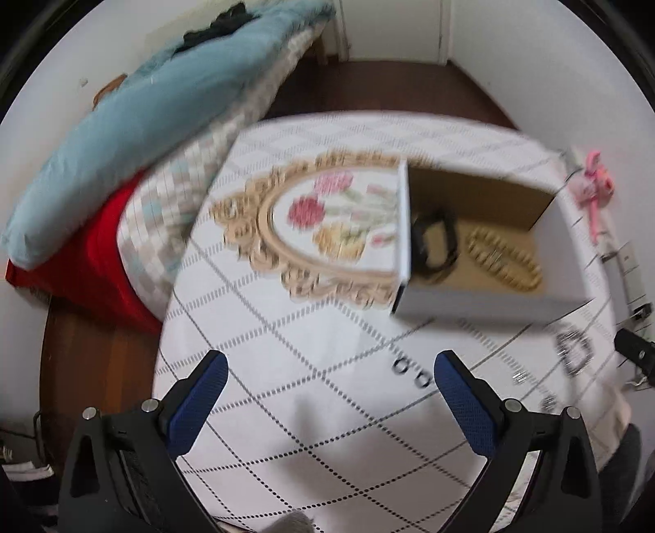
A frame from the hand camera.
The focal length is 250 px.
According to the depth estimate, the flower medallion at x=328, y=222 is 0.265 m from the camera.
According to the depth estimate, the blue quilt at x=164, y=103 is 0.270 m from the camera.
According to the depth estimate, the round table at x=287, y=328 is 0.222 m from the camera.
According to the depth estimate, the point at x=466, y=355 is 0.190 m from the camera.
